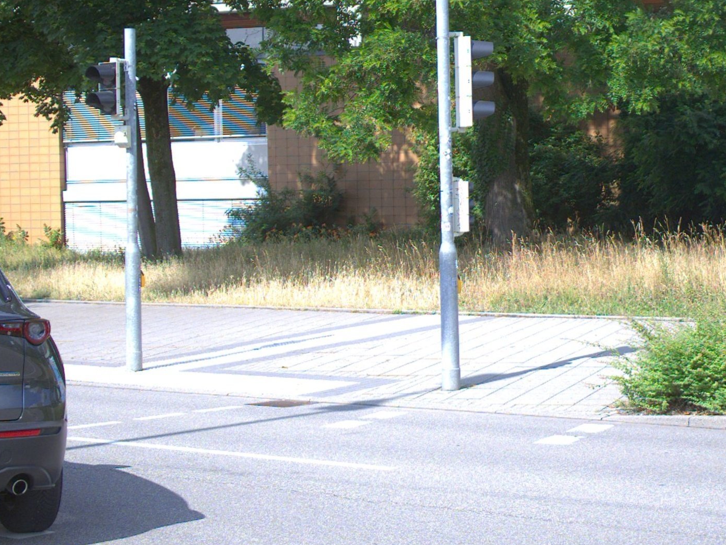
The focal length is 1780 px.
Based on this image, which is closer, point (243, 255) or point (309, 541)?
point (309, 541)

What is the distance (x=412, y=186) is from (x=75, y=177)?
9.22 m

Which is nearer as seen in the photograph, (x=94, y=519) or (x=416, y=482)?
(x=94, y=519)

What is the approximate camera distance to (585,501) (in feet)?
32.9

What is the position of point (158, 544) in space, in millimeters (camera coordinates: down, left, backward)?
(1317, 996, -8738)

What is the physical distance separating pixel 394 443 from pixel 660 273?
11.0 metres

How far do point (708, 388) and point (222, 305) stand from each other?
42.6 feet

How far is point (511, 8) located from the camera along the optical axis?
2439 cm

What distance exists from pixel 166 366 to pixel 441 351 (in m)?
2.90

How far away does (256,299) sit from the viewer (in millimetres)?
25930

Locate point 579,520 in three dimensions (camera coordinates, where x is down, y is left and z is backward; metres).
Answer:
(1.29, -1.13, -9.28)

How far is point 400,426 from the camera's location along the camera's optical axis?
45.3 ft

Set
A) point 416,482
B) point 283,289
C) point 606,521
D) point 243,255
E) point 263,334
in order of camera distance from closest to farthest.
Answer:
point 606,521 < point 416,482 < point 263,334 < point 283,289 < point 243,255

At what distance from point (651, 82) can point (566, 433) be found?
12.4 m

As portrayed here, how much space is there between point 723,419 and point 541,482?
9.96 ft

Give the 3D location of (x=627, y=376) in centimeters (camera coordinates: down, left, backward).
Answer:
(95, -243, -1632)

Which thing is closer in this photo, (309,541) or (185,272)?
(309,541)

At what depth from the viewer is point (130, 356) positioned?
19.9m

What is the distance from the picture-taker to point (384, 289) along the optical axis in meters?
25.1

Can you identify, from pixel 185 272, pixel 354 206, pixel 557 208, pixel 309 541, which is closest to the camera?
pixel 309 541

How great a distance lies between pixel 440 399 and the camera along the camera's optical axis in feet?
50.6

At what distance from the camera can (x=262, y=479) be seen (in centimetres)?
1113

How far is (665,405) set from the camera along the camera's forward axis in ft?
45.6
